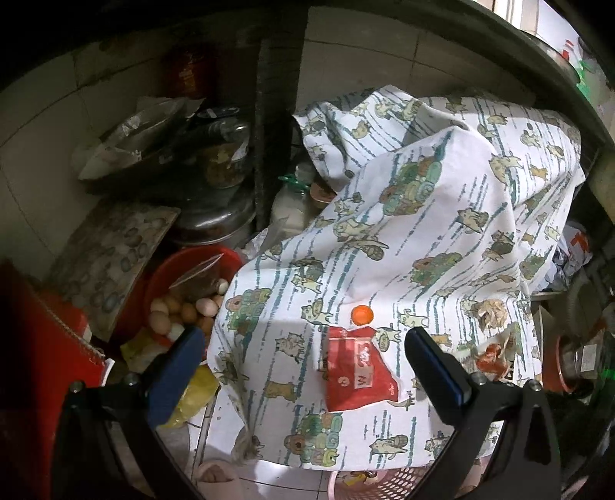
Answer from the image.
**Question:** Distance from camera to the surface at (286, 364): does it exceed 0.4 m?
**Answer:** No.

**Question:** Distance from camera to the surface at (415, 89): does it exceed 1 m?
**Answer:** No.

**Question:** Distance from camera to the surface at (485, 310): does it exceed 0.5 m?
**Answer:** No.

**Question:** Distance from camera to the surface at (338, 277): does it exceed 0.4 m?
**Answer:** No.

**Question:** Distance from camera to the surface at (401, 448): does it exceed 0.38 m?
**Answer:** No.

**Question:** Distance from camera to the surface at (478, 287): does it exceed 0.2 m?
**Answer:** Yes.

**Question:** what depth is the surface at (252, 457) at
[metres]
**Answer:** About 0.196 m.

